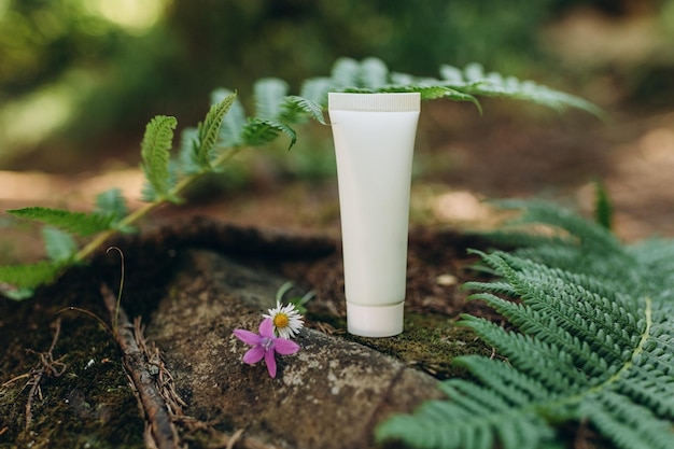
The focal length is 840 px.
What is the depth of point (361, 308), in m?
0.387
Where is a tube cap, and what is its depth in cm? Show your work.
Location: (375, 320)
Endpoints: (347, 319), (402, 320)
Size in the image = √((402 − 347)² + (320 − 319)²) = 55 px
True size ≈ 2.6 cm
Depth = focal length × true size / size in the image = 840 × 2.6 / 55 = 39.7 cm
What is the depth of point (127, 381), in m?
0.385
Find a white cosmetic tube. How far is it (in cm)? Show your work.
Location: (374, 205)
Endpoints: (374, 95), (376, 336)
Size in the image = √((376 − 374)² + (336 − 95)²) = 241 px
True size ≈ 10.8 cm
Depth = focal length × true size / size in the image = 840 × 10.8 / 241 = 37.6 cm
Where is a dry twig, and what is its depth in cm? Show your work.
Location: (43, 370)
Endpoints: (26, 429), (60, 320)
Size in the image = √((60 − 26)² + (429 − 320)²) = 114 px
True size ≈ 5.5 cm
Depth = focal length × true size / size in the image = 840 × 5.5 / 114 = 40.5 cm
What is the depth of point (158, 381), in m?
0.381
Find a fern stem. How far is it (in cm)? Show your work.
Location: (154, 205)
Endpoints: (74, 258), (242, 146)
Size in the image = √((242 − 74)² + (258 − 146)²) = 202 px
True size ≈ 11.1 cm
Depth = focal length × true size / size in the image = 840 × 11.1 / 202 = 46.2 cm
